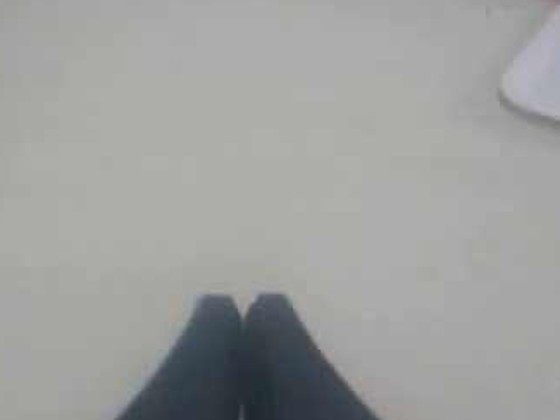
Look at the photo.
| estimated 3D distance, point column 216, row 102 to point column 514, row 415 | 10.1in |
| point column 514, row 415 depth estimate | 13.1in |
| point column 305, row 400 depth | 3.5in |
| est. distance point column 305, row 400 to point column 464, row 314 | 11.7in |
